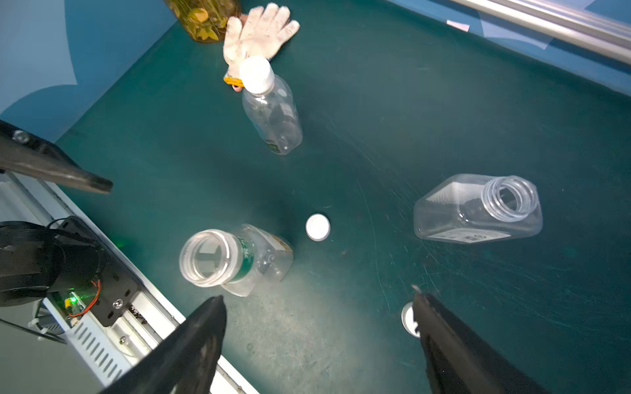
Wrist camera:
How far into the scene is the spot at x=143, y=284, counting from the camera?
(A) 363 mm
(B) 1605 mm
(C) 173 mm
(D) 764 mm
-> (A)
Say whether the spot at x=59, y=139 sits closer to the lens than the spot at x=516, y=173 does.
(A) Yes
(B) No
-> (B)
Please determine whether the spot at x=491, y=326 is closer to the camera than the spot at x=541, y=99.
(A) No
(B) Yes
-> (B)
Depth of the spot at x=319, y=222 from the viewer?
(A) 191 mm
(B) 100 mm
(C) 695 mm
(D) 365 mm
-> (D)
Estimate depth: the spot at x=408, y=119.
(A) 675 mm
(B) 1725 mm
(C) 1079 mm
(D) 422 mm
-> (D)
Checking: how far is the spot at x=491, y=326 from the spot at x=516, y=173?
(A) 58 mm
(B) 118 mm
(C) 237 mm
(D) 477 mm
-> (C)
Say how far the spot at x=541, y=99 is from the spot at x=319, y=222.
(A) 167 mm
(B) 474 mm
(C) 281 mm
-> (B)
